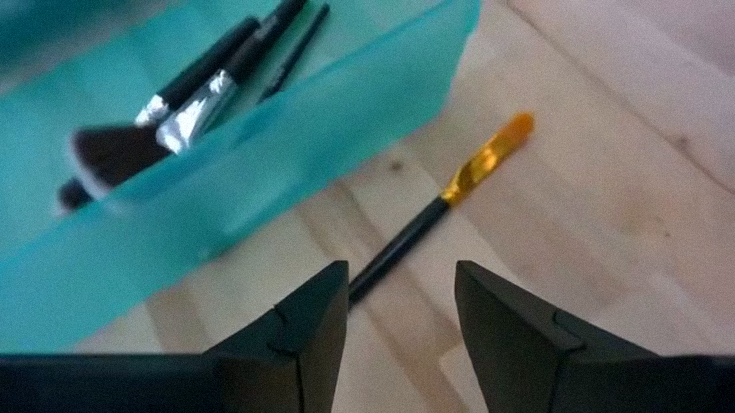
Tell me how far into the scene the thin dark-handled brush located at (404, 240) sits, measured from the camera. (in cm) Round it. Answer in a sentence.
Along the camera's viewing axis, the thin dark-handled brush located at (404, 240) is 15 cm out.
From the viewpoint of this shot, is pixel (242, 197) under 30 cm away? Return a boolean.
True
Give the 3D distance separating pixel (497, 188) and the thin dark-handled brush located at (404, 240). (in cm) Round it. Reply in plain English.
Straight-line distance, pixel (497, 188) to the thin dark-handled brush located at (404, 240): 5 cm.
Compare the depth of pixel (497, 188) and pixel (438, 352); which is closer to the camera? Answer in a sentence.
Looking at pixel (497, 188) and pixel (438, 352), what sits nearer the lens is pixel (438, 352).
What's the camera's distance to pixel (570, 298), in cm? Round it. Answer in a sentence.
The z-distance from the camera to pixel (570, 298) is 14 cm.
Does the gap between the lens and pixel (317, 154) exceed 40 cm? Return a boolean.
False
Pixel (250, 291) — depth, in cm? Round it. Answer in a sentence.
From where the picture was taken, pixel (250, 291) is about 15 cm away.
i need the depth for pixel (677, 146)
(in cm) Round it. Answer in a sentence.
Pixel (677, 146) lies at roughly 15 cm from the camera.
